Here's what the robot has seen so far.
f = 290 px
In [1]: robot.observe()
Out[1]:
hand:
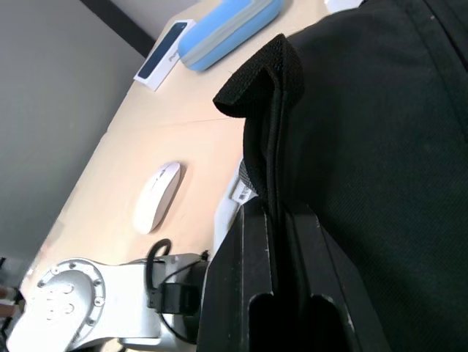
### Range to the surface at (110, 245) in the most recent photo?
Approx. 40.9 centimeters.

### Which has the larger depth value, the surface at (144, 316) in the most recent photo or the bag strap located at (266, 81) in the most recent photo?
The surface at (144, 316) in the most recent photo.

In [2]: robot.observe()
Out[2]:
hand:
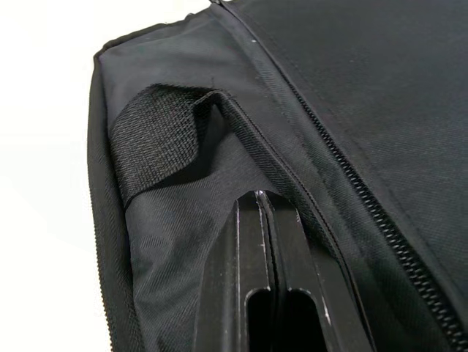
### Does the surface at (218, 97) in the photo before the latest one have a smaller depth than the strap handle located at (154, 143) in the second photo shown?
Yes.

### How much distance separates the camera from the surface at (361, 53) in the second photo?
Approx. 12.9 centimeters.

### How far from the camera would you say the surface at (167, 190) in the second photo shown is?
Approx. 11.0 centimeters.

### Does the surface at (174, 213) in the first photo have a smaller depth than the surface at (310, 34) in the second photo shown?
No.

